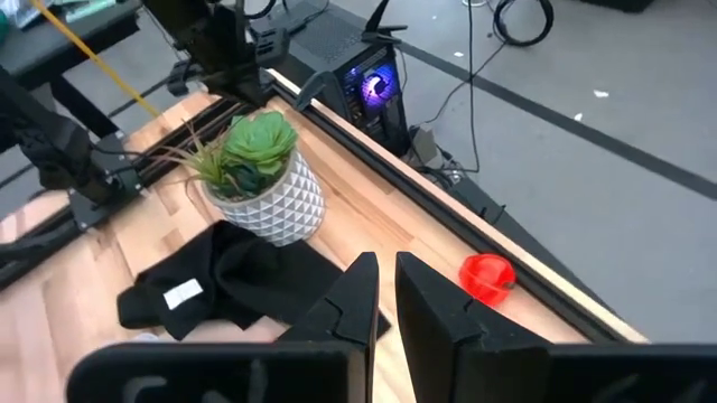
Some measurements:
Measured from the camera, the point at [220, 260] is 1.4 ft away.
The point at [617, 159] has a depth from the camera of 4.6 ft.
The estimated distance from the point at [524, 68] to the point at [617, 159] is 2.2 ft.
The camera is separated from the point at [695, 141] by 4.5 ft.
